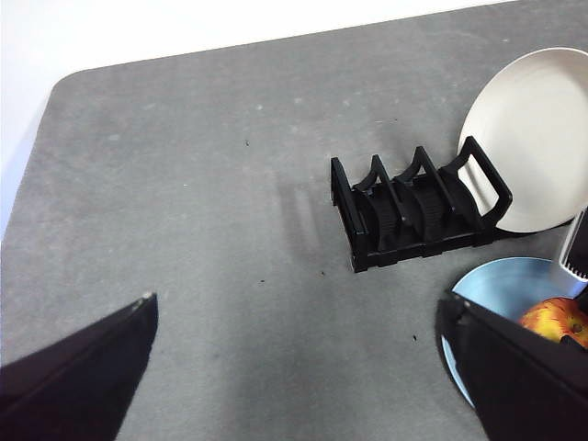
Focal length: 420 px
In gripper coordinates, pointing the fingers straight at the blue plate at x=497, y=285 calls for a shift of 8.6 in right and 6.2 in down.
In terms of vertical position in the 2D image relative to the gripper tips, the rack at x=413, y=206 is further up.
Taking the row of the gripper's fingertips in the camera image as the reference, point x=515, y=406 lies below it.
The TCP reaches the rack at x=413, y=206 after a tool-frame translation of 5.6 in right, 3.7 in down and 15.1 in forward.
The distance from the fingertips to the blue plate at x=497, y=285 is 15.8 in.
